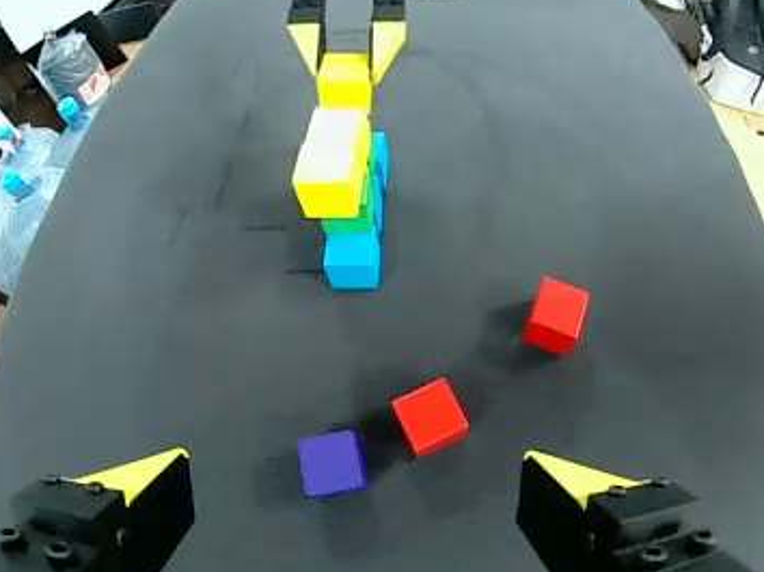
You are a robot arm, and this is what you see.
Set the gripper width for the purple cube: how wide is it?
roughly 0.033 meters
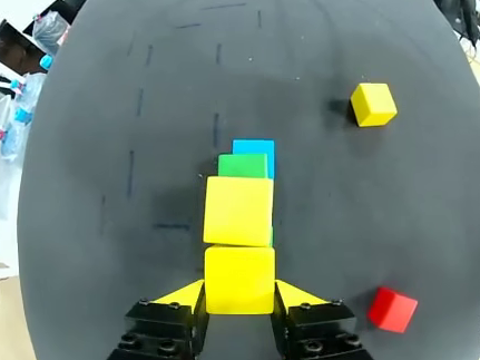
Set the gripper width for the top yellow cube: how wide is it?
roughly 0.030 meters
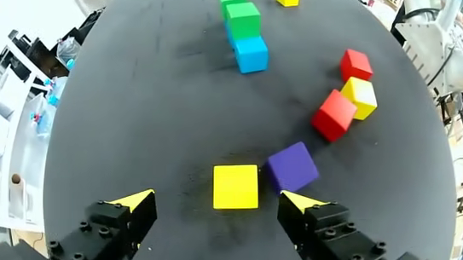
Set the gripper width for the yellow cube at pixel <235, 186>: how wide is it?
roughly 0.031 meters
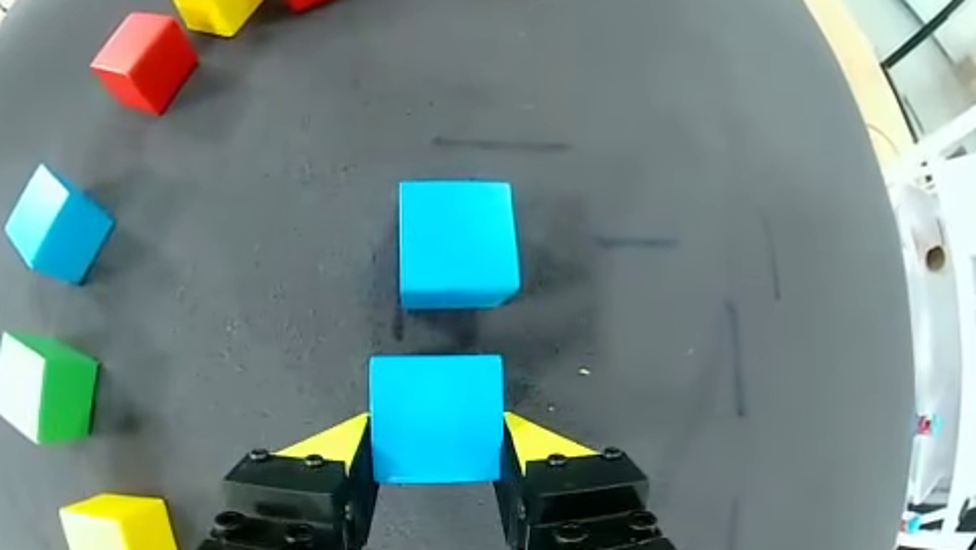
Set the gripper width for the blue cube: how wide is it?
roughly 0.030 meters
